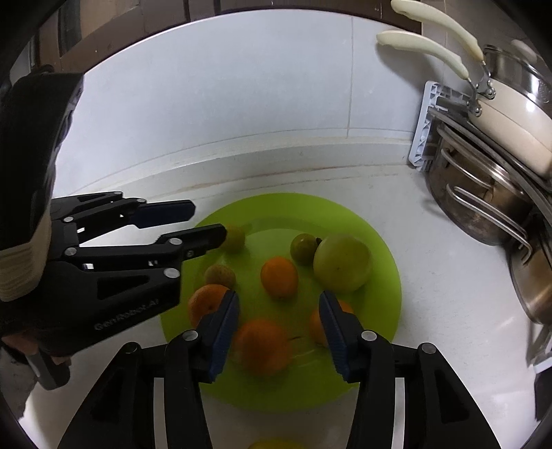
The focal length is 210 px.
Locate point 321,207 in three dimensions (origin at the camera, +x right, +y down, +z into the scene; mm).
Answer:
(48, -33, 236)

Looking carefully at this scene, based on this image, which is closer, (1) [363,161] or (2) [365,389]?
(2) [365,389]

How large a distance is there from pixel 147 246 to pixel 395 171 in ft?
1.214

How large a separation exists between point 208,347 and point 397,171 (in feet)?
1.232

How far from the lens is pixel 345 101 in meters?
0.253

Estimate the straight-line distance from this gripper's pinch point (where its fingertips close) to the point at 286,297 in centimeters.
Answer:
4.5

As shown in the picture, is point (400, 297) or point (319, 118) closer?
point (400, 297)

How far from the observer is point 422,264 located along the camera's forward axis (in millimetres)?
197

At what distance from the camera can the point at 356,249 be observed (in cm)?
15.8

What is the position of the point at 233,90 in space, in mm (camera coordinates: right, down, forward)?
(-59, -191, 224)

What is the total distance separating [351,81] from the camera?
0.229 m

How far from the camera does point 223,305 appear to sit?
0.334ft

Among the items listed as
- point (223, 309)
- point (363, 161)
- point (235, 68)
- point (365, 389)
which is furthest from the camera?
point (363, 161)

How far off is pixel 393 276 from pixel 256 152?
238 millimetres

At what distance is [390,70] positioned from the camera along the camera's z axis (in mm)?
211

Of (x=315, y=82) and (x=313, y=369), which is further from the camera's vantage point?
(x=315, y=82)

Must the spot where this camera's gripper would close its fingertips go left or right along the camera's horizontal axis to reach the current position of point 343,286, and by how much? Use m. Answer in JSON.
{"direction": "right", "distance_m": 0.049}

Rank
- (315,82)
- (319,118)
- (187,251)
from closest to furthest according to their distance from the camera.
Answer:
(187,251) < (315,82) < (319,118)

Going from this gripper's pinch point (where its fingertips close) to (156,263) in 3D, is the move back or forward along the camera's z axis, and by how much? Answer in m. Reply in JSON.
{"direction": "back", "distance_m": 0.036}

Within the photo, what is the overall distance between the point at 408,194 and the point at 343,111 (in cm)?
15.9

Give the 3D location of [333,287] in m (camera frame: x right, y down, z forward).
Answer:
(0.043, 0.040, 0.162)

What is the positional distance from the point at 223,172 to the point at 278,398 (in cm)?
29.1

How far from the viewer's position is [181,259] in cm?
10.6

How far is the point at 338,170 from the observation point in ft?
1.047

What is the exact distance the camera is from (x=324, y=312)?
10.3 cm

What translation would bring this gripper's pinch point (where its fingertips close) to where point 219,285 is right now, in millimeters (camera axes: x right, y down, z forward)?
(-49, 2, 33)

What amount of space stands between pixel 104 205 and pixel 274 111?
0.789 feet
